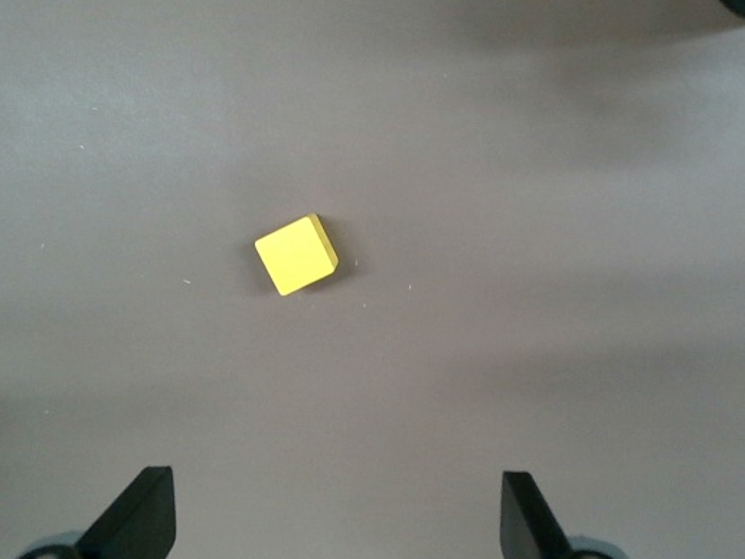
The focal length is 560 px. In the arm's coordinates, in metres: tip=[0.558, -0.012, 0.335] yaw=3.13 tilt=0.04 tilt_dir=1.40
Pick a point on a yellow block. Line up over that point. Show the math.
Yellow block: pixel (297, 254)
Spot straight below the gripper: (366, 288)
Offset right in the image ≈ -0.053 m
Offset up in the image ≈ 0.037 m
Image right, in the arm's axes = (cos(yaw), sin(yaw)) = (cos(3.13), sin(3.13)) = (-1.000, 0.012)
Image up, in the arm's axes = (-sin(yaw), cos(yaw)) = (-0.012, -1.000)
Move = offset right * image right + offset up * image up = -0.053 * (-1.000, 0.012) + 0.037 * (-0.012, -1.000) = (0.053, -0.038) m
New position = tip + move = (0.558, -0.012) + (0.053, -0.038) = (0.611, -0.050) m
Length of the move = sqrt(0.053^2 + (-0.038)^2) = 0.065 m
Lined up already (within 0.02 m)? 0.065 >= 0.02, so no
